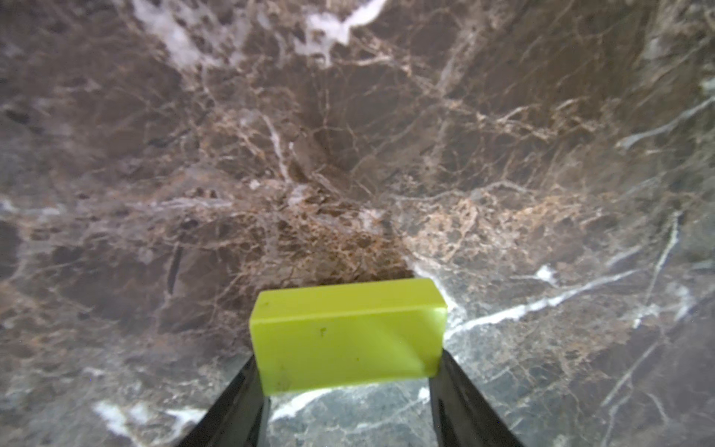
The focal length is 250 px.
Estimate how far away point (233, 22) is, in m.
0.068
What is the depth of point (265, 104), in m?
0.074
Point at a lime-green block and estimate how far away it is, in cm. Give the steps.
Position in the image: (351, 334)
Edge pixels: (252, 344), (446, 322)
Span in the image = √((446 - 252)² + (344 - 322)²) = 195 px
True span ≈ 6.2 cm
Depth = focal length × true span / span in the image = 250 × 6.2 / 195 = 7.9 cm
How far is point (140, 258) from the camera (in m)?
0.081
